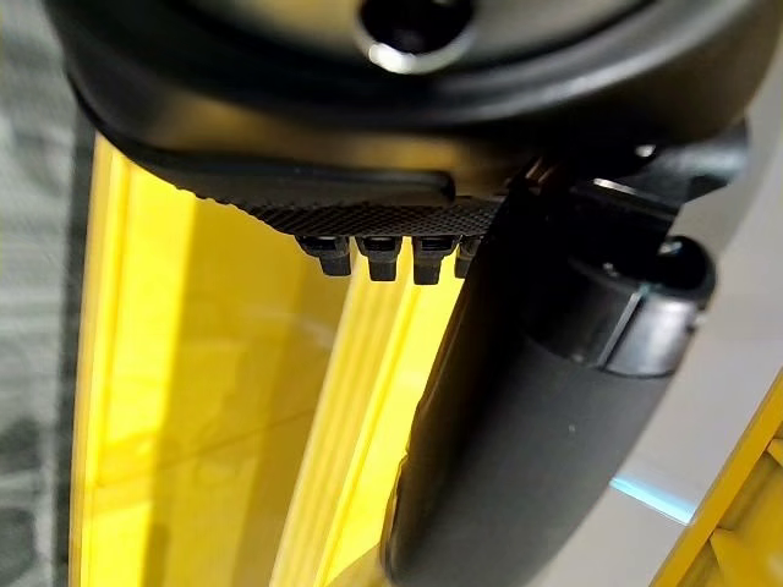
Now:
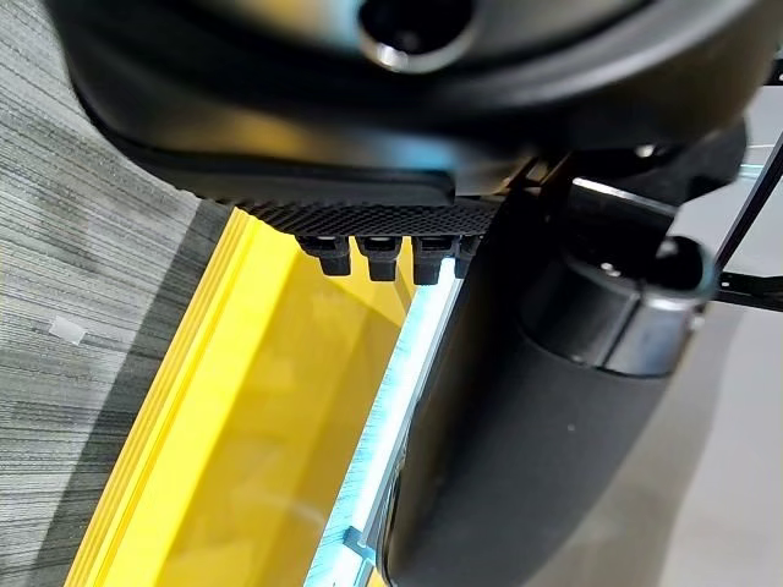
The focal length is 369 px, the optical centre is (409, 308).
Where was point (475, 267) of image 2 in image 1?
on the gripper
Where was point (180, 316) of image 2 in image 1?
hidden
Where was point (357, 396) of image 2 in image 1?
hidden
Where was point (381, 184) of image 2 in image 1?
on the gripper
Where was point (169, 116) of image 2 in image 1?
on the gripper
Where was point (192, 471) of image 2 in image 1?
[184, 286]
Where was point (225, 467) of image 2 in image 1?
[220, 283]
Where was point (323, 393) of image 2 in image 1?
hidden
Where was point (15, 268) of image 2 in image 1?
out of view
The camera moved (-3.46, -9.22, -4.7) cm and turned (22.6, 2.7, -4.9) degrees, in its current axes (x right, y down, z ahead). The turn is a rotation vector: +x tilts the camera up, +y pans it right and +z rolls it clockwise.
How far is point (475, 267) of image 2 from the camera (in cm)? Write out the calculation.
Match in image 1: it moves with the camera, so can't triangulate
Depth ≈ 6.5 cm
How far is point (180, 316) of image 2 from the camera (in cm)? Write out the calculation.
Match in image 1: hidden, so can't triangulate
Depth ≈ 65.7 cm
